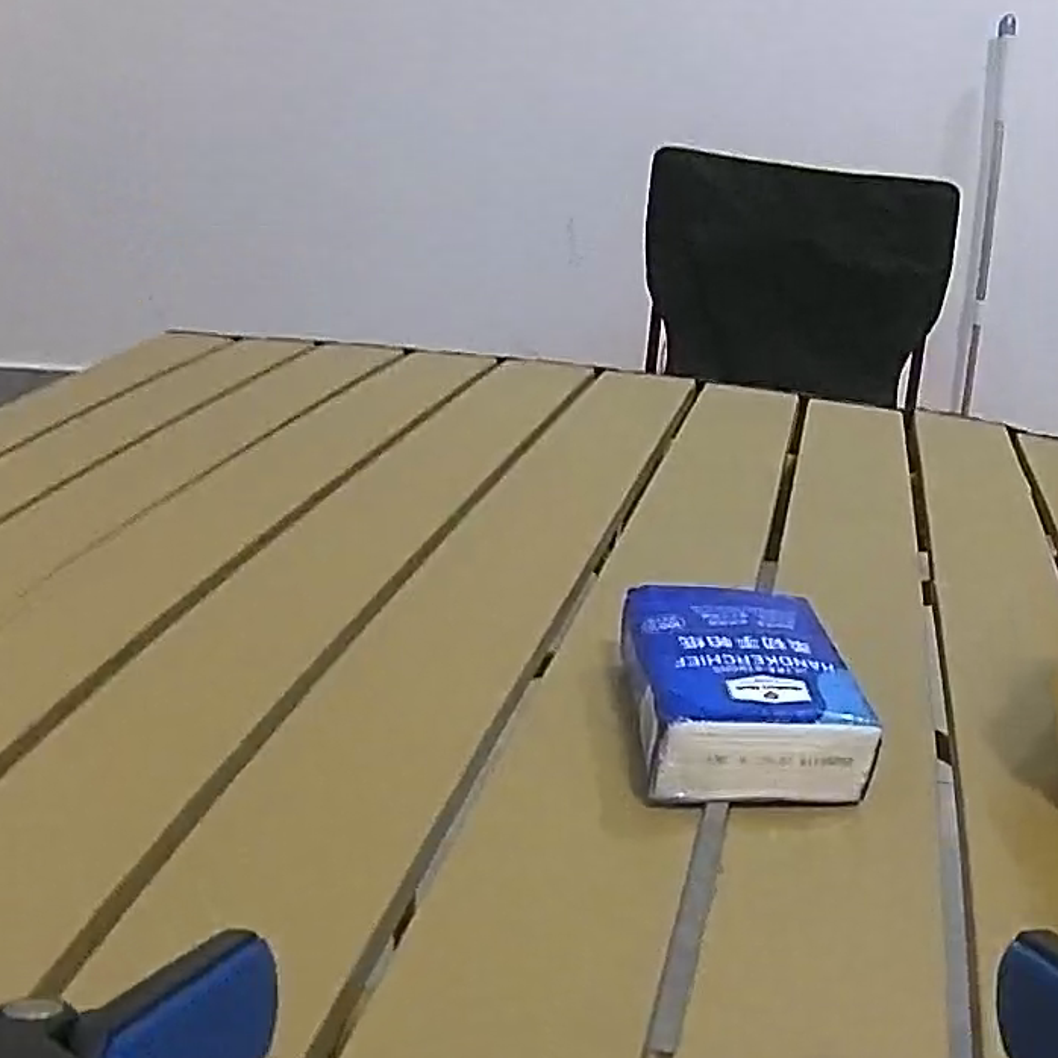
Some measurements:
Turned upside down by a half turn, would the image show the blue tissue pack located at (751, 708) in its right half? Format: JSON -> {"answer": "no"}
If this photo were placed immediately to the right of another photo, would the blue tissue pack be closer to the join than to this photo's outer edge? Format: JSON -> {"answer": "no"}
